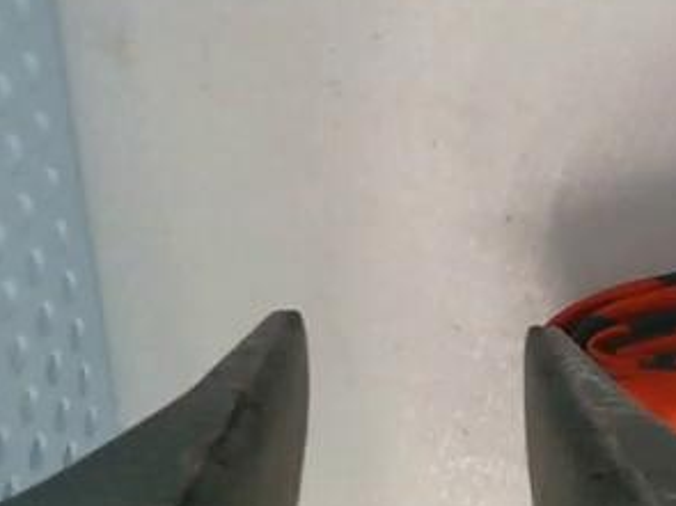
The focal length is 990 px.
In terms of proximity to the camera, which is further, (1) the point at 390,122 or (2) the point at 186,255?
(2) the point at 186,255

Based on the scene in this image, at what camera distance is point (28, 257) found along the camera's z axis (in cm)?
24.7

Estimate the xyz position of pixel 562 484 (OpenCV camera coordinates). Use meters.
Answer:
(0.023, 0.023, 0.099)

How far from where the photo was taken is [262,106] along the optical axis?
25.7cm

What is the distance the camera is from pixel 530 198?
0.254 meters

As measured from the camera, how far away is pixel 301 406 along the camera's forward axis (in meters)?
0.140

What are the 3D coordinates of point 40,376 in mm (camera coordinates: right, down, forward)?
(-74, 31, 254)

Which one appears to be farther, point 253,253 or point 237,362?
point 253,253

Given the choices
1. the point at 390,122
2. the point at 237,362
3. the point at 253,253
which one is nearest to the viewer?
the point at 237,362

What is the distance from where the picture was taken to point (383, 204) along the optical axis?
264 millimetres

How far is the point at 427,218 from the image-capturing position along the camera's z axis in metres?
0.263

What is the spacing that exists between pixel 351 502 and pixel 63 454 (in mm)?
93

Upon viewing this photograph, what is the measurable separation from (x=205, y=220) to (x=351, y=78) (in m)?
0.060

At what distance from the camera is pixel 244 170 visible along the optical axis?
0.267 m

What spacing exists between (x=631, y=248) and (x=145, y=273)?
0.448ft

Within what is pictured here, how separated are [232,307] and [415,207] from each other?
0.064 meters

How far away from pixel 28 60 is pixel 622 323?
0.160 metres

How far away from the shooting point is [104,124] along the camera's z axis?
0.269 m

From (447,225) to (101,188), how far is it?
96mm

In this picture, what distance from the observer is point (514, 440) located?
29.2 cm

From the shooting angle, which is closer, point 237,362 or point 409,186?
point 237,362

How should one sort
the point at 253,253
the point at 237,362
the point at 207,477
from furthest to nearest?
the point at 253,253 → the point at 237,362 → the point at 207,477

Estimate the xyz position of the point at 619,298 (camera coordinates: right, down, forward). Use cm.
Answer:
(7.5, 1.2, 25.7)
